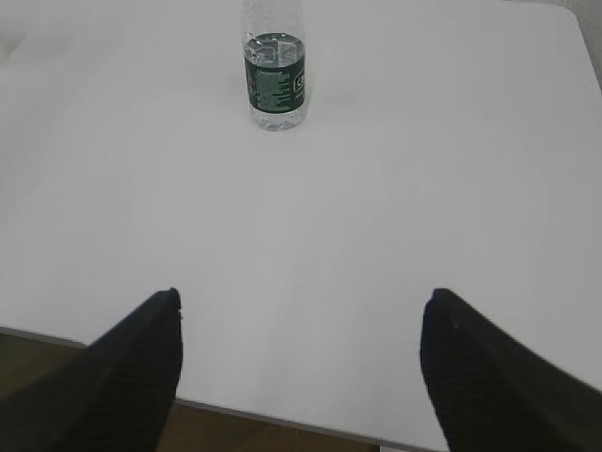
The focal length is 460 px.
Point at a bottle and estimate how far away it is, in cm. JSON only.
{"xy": [273, 23], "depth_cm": 40.7}
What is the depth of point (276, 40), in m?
0.416
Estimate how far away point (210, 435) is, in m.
0.971
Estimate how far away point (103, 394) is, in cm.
7.6
